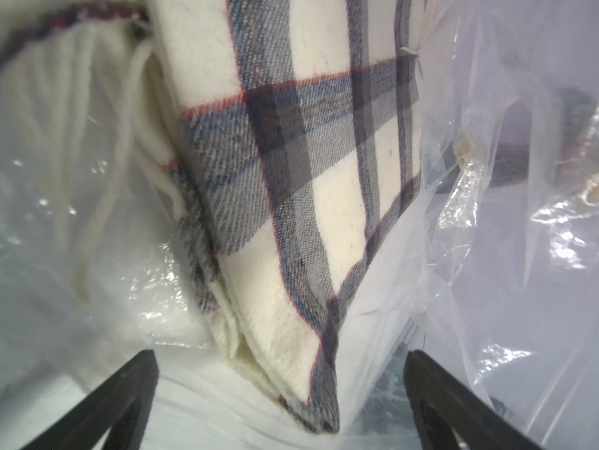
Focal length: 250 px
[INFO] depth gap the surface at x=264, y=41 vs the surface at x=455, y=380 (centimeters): 3
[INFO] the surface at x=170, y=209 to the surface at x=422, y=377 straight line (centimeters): 12
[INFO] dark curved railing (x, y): Can't see any dark curved railing.
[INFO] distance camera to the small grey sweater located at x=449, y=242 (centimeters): Small grey sweater not visible.
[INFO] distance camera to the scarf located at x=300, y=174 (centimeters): 15
